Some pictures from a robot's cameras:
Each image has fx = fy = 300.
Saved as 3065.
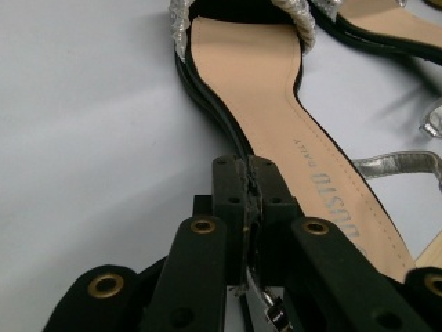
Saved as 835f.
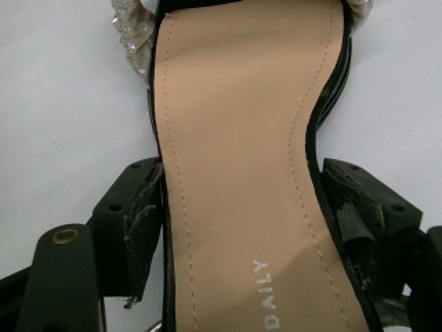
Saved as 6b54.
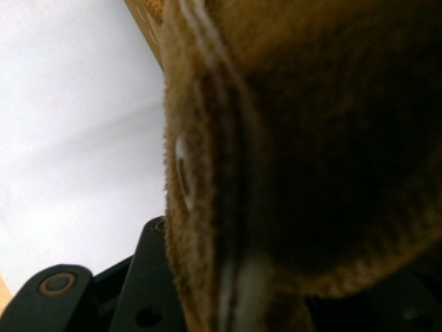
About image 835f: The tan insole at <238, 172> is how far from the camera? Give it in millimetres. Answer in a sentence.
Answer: The depth is 84 mm.
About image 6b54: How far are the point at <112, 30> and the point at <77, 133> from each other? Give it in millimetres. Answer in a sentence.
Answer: It's about 59 mm.
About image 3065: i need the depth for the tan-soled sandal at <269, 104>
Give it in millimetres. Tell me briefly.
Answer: 167 mm, roughly.
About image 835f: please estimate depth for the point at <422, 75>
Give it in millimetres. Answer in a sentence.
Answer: It's roughly 132 mm from the lens.
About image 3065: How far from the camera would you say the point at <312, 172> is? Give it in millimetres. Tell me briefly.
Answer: Maybe 125 mm.
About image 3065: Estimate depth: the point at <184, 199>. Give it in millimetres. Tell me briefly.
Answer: 146 mm from the camera.
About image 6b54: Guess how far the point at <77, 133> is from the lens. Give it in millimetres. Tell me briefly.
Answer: Roughly 167 mm.
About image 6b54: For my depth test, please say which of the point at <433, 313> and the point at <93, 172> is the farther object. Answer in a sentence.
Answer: It's the point at <93, 172>.
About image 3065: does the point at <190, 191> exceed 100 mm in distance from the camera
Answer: Yes.
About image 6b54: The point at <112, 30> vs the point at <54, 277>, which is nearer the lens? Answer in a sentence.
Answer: The point at <54, 277> is closer.
